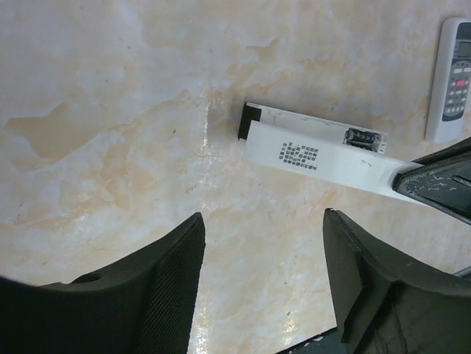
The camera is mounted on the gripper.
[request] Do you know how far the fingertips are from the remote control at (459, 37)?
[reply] 31.4 centimetres.
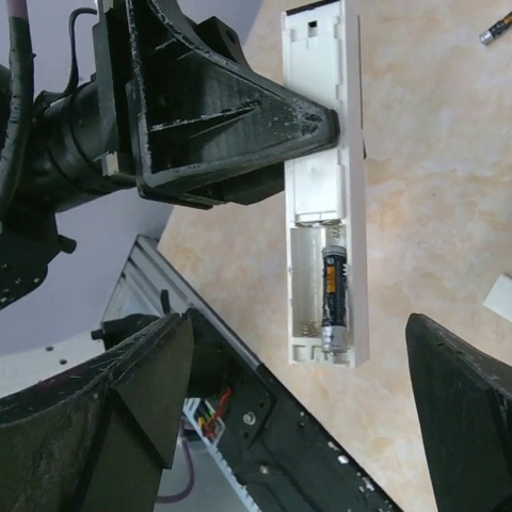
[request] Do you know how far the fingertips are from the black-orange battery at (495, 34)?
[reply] 36.9 centimetres.
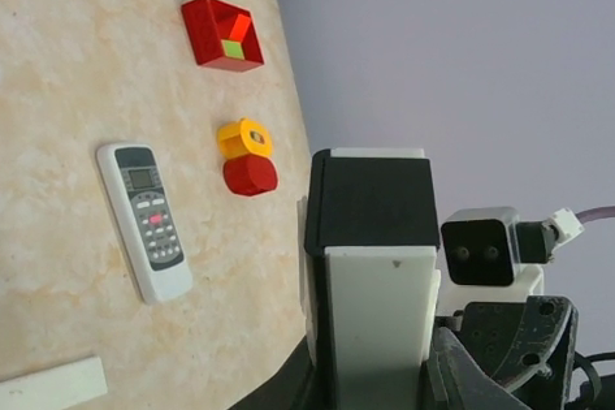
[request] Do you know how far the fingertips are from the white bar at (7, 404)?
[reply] 30.1 centimetres.
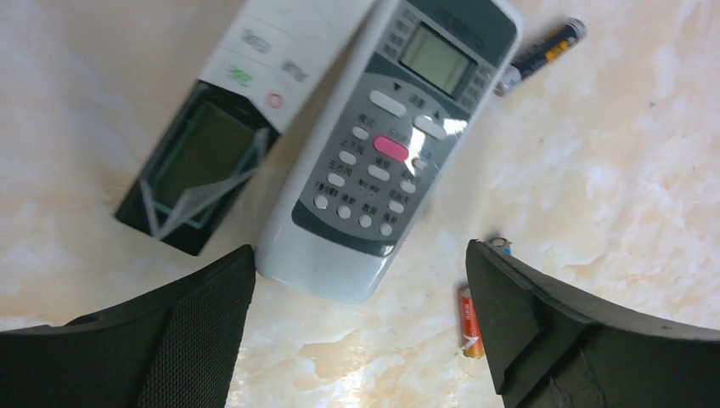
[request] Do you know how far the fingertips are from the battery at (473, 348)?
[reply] 9.6 centimetres.
